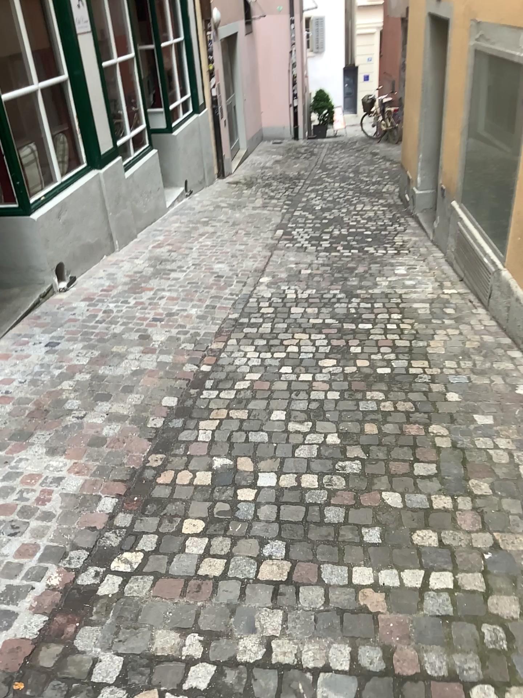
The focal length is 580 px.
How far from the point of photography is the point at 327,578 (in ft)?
6.48

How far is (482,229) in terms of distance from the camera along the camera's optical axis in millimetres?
4273

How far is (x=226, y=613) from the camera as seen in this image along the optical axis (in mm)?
1872

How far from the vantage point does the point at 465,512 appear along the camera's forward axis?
2221 mm

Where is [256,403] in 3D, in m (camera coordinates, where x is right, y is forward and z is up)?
(-0.02, 3.08, -0.33)

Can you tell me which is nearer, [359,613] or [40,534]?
[359,613]

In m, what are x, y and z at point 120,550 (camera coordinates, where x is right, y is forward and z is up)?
(-0.52, 2.14, -0.77)

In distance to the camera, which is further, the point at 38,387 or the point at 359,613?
the point at 38,387

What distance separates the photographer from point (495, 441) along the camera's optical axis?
2.63 meters

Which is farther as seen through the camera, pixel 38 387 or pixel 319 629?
pixel 38 387

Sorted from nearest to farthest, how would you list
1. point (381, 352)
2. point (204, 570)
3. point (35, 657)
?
point (35, 657) < point (204, 570) < point (381, 352)

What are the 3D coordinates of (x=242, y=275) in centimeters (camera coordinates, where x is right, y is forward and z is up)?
(-15, 482, 55)

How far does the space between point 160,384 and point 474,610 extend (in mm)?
2014

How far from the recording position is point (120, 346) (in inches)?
147

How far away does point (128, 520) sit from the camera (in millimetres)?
2289

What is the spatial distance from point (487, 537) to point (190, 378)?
1820mm

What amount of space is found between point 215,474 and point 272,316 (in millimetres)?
1784

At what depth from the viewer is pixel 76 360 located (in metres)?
3.56

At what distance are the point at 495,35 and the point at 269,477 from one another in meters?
3.35

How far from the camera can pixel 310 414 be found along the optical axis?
2955mm

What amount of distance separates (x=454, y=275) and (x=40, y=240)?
3.33 metres

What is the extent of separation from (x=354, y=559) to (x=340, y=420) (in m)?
0.93

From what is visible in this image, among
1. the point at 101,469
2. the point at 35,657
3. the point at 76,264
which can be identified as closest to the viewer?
the point at 35,657
